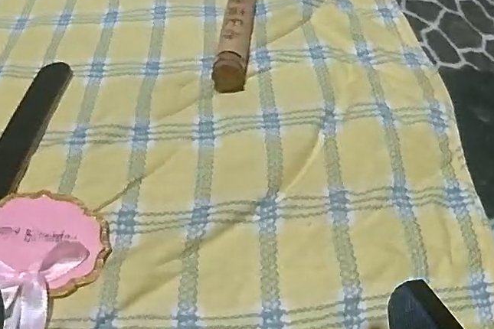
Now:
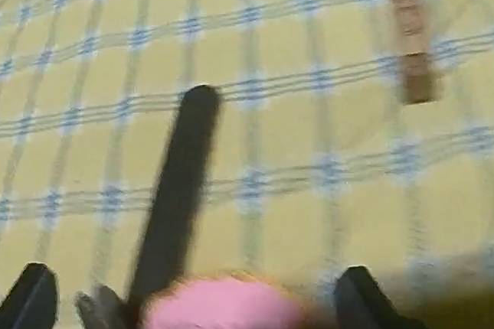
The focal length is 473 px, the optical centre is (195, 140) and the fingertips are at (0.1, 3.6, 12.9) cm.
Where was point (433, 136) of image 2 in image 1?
[233, 115]
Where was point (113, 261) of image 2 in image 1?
out of view
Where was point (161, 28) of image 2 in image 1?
[39, 19]
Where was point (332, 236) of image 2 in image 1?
[133, 178]
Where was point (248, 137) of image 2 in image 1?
[84, 102]
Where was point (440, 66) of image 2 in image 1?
[253, 68]
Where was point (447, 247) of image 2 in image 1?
[228, 196]
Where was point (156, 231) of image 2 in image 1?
out of view
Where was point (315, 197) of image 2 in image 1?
[125, 149]
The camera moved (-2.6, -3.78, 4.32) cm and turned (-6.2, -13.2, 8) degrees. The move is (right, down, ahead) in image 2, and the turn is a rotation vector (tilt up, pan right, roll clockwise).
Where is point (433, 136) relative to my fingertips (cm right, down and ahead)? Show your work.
Same point in image 1: (233, 115)
Lens distortion: too large to triangulate
Depth by eye: about 15.9 cm
Right of the camera: about 8.8 cm
Down from the camera: about -0.2 cm
Offset = (right, down, depth) - fingertips = (8.8, -0.2, 15.9) - (0.1, 3.6, 12.9) = (8.7, -3.8, 3.0) cm
Is that point where the fingertips would close? no
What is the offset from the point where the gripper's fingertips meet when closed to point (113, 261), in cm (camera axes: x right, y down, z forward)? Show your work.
Same point in image 1: out of view, so can't triangulate
Depth by eye: about 17.3 cm
Right of the camera: about -3.1 cm
Down from the camera: about 4.6 cm
Offset = (right, down, depth) - fingertips = (-3.1, 4.6, 17.3) - (0.1, 3.6, 12.9) = (-3.2, 1.0, 4.4) cm
Is that point where the fingertips would close? no
